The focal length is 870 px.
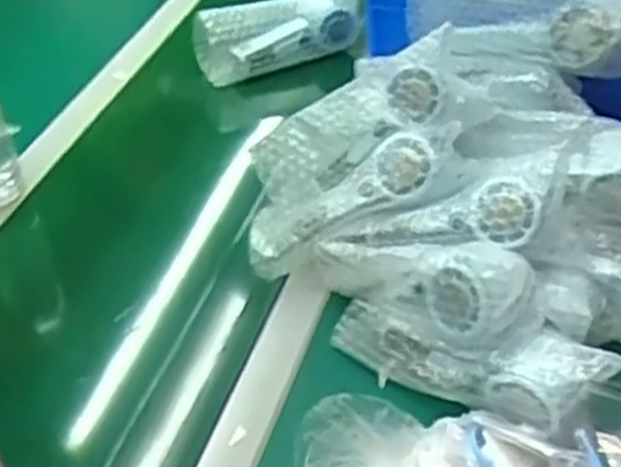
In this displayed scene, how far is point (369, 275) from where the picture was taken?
691mm

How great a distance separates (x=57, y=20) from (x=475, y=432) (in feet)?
4.577

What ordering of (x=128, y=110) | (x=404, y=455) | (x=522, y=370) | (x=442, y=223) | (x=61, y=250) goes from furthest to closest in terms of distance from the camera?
(x=61, y=250) > (x=128, y=110) > (x=442, y=223) > (x=522, y=370) > (x=404, y=455)

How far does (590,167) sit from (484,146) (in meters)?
0.103

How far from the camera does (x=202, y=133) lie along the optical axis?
1.829 meters

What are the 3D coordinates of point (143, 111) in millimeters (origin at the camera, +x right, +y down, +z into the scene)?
(-345, -252, 1787)

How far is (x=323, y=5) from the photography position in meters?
1.034

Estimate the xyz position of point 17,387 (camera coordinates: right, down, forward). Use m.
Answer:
(-0.337, 0.177, 1.000)

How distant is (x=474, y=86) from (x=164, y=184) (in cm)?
129.8

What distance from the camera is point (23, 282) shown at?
3.160 ft

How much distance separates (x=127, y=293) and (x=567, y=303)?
1.673 metres

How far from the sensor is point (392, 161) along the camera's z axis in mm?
722

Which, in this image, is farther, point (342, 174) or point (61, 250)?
point (61, 250)

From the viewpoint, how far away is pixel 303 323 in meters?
0.786

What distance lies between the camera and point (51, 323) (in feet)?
3.273

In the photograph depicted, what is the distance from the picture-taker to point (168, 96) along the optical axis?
174.4 centimetres

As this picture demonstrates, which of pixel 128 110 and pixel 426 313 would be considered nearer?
pixel 426 313

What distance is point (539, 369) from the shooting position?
60.5 centimetres

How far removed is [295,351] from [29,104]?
4.147ft

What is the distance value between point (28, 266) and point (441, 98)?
19.99 inches

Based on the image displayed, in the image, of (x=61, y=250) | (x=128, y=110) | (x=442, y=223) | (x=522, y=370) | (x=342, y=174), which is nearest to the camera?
(x=522, y=370)

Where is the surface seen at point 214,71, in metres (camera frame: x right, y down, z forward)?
(-0.115, -0.195, 1.033)

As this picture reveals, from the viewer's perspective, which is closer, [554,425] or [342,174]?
[554,425]
